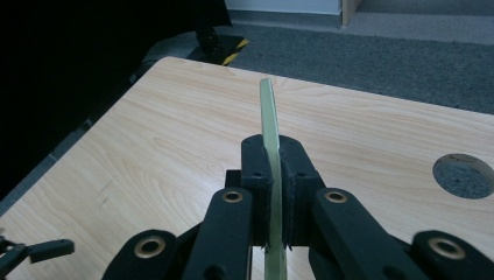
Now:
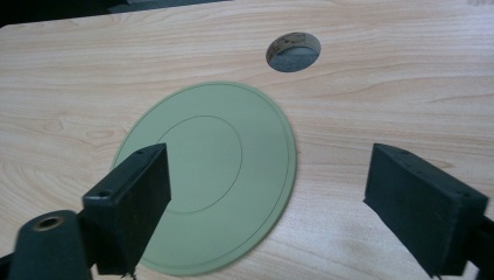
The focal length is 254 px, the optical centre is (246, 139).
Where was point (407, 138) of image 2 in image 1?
out of view
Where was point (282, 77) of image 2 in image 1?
[453, 200]
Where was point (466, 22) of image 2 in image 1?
out of view
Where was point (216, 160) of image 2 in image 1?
hidden
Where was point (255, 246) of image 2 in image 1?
out of view
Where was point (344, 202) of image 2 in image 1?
out of view
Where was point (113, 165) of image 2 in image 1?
hidden
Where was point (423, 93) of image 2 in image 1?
out of view
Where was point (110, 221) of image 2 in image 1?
on the gripper
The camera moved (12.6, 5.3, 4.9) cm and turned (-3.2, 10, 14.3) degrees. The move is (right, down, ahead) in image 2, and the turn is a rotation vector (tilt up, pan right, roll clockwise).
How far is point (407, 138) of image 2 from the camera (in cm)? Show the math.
Same point in image 1: out of view, so can't triangulate
Depth by eye ≈ 16.7 cm
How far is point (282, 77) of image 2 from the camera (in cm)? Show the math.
Same point in image 1: (453, 200)
Lens distortion: small
Corrected for the turn = (453, 200) rotated by (3.2, -10, -14.3) degrees = (393, 138)
Disparity in x = 393 − 282 = 111 px
Pixels from centre = 393 − 246 = 147 px
Depth = (focal length × move right − pixels from centre × move ahead) / disparity = (254 × 12.6 − 147 × 4.9) / 111 = (3200.4 − 720.3) / 111 = 2480.1 / 111 = 22.3 cm
